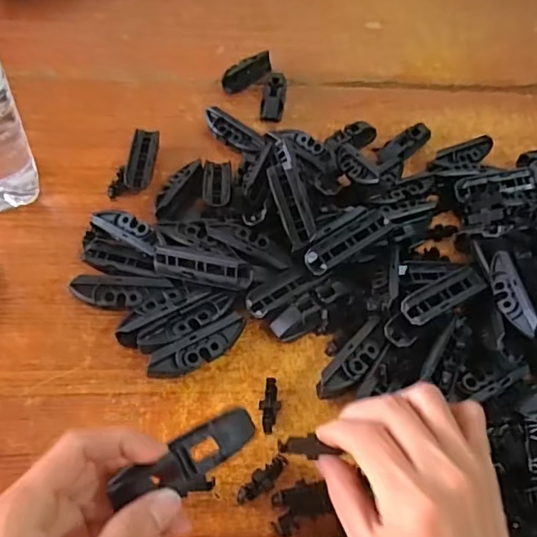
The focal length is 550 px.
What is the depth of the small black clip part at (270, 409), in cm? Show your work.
Edge pixels: (276, 381), (262, 428)
Real size ≈ 3.1 cm
Size in the image = √((276 − 262)² + (428 − 381)²) = 49 px
Depth = focal length × real size / size in the image = 550 × 3.1 / 49 = 34.8 cm
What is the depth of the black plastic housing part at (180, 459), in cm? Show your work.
Edge pixels: (111, 508), (255, 427)
Real size ≈ 7.7 cm
Size in the image = √((255 − 111)² + (508 − 427)²) = 165 px
Depth = focal length × real size / size in the image = 550 × 7.7 / 165 = 25.7 cm
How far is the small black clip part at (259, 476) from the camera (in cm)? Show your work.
Edge pixels: (236, 500), (287, 460)
Real size ≈ 3.8 cm
Size in the image = √((287 − 236)² + (500 − 460)²) = 65 px
Depth = focal length × real size / size in the image = 550 × 3.8 / 65 = 32.2 cm
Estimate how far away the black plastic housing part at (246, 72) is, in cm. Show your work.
Edge pixels: (222, 87), (270, 59)
Real size ≈ 5.6 cm
Size in the image = √((270 − 222)² + (87 − 59)²) = 56 px
Depth = focal length × real size / size in the image = 550 × 5.6 / 56 = 55.0 cm
